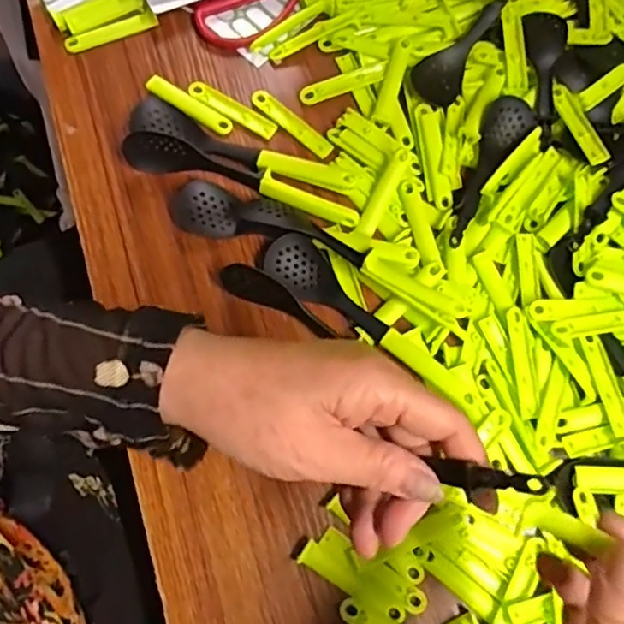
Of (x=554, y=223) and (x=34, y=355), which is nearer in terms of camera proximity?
(x=34, y=355)

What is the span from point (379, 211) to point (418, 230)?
0.033 m

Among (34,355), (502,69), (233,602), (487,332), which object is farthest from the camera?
(502,69)

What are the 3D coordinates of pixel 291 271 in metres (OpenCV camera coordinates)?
(-0.015, -0.029, 0.438)

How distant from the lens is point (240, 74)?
0.488 m

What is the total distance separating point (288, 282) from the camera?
1.436 feet

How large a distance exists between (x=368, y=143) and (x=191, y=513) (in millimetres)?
295

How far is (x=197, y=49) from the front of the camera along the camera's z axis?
0.490 metres

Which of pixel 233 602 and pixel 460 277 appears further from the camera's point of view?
pixel 460 277

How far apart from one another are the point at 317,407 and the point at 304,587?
0.190 meters

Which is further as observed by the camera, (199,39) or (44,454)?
(199,39)

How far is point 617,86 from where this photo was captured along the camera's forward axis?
46.5 cm

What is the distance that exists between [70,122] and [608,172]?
0.414 metres

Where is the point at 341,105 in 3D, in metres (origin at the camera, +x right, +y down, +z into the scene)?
(0.024, -0.163, 0.473)

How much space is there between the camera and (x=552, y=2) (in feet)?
1.647

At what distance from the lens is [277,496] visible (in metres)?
0.409

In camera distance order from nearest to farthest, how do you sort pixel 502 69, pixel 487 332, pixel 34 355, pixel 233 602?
pixel 34 355 → pixel 233 602 → pixel 487 332 → pixel 502 69

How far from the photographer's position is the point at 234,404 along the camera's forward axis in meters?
0.257

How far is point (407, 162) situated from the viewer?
0.448 m

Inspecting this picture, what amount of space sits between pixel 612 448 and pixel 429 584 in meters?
0.152

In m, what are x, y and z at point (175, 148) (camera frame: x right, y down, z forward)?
(-0.101, -0.122, 0.449)

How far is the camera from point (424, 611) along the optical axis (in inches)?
15.35

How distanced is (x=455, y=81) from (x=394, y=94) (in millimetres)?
54
